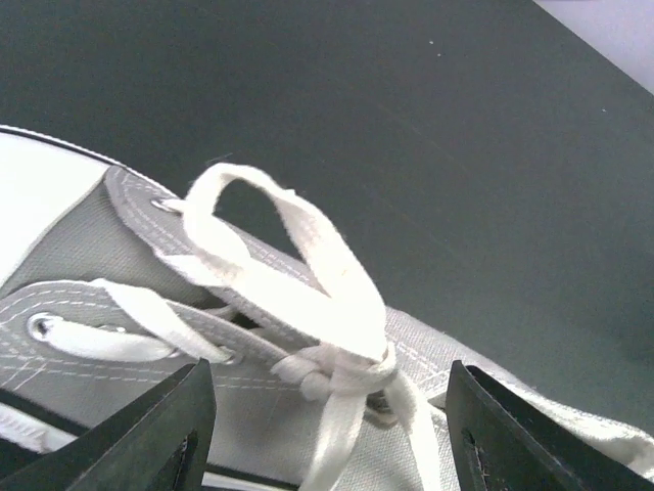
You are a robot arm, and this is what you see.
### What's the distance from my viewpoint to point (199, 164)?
19.5 centimetres.

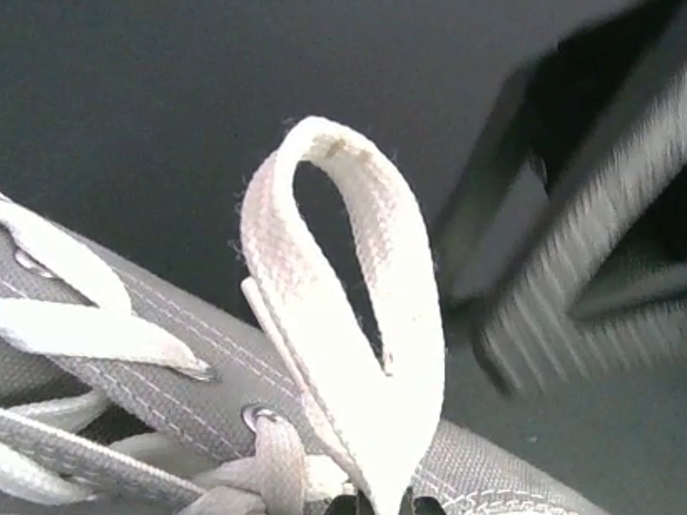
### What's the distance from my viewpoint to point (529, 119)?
15.7 centimetres.

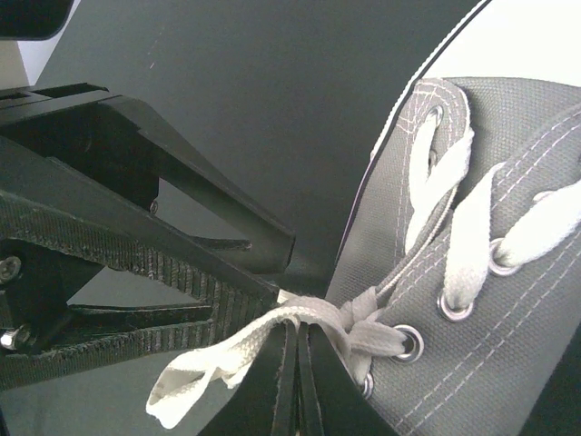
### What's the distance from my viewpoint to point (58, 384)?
25.1 centimetres.

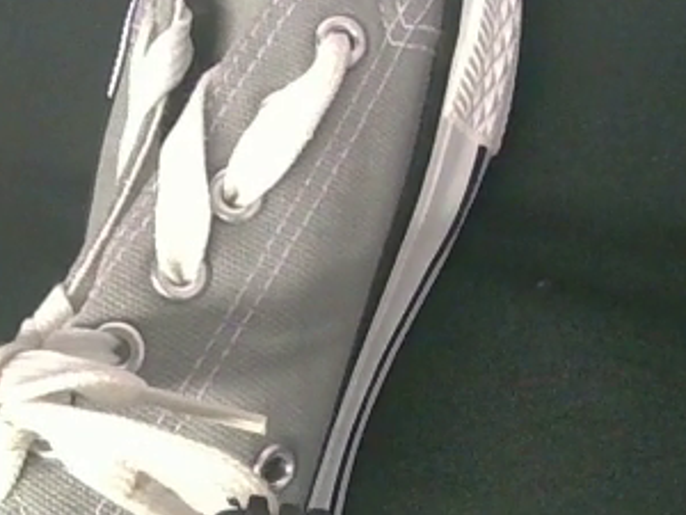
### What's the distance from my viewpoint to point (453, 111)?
16.3 centimetres.

